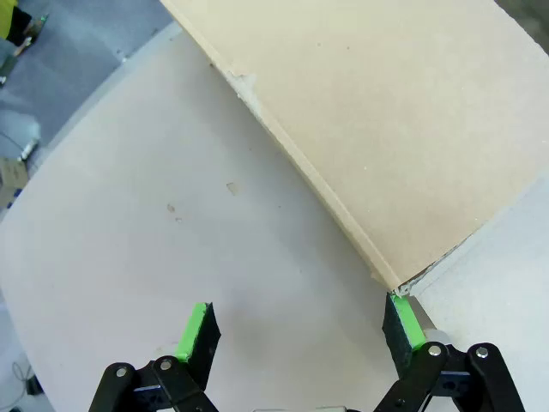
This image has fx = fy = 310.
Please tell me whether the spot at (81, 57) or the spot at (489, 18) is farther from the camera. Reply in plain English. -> I think the spot at (81, 57).
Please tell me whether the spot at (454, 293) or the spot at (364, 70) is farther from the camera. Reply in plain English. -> I think the spot at (454, 293).
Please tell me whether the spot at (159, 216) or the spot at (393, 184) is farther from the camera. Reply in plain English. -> I think the spot at (159, 216).
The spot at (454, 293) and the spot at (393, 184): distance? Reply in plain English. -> 14.6 cm or so.
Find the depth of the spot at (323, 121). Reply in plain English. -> About 14.2 cm from the camera.
